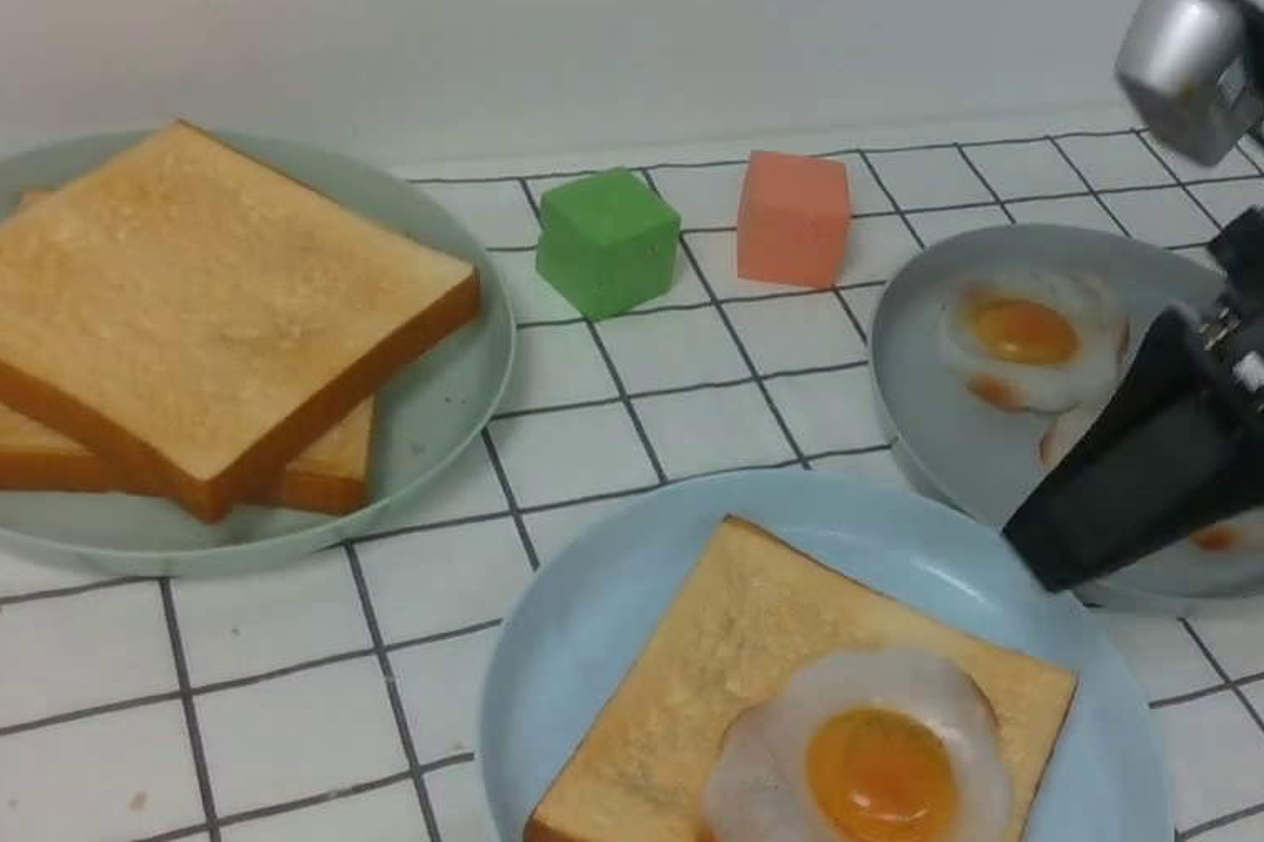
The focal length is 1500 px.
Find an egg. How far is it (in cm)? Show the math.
Location: (857, 799)
Edge pixels: (701, 820), (997, 742)
Span in the image = √((997 − 701)² + (820 − 742)²) = 306 px
Real span ≈ 8.4 cm
Distance = focal length × real span / span in the image = 1500 × 8.4 / 306 = 41.2 cm
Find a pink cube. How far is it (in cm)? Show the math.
Location: (791, 215)
Edge pixels: (786, 284), (802, 156)
Span in the image = √((802 − 786)² + (284 − 156)²) = 129 px
Real span ≈ 5.0 cm
Distance = focal length × real span / span in the image = 1500 × 5.0 / 129 = 58.1 cm
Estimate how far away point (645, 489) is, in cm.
50.0
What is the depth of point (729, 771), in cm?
39.5
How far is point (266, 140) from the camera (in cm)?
53.9
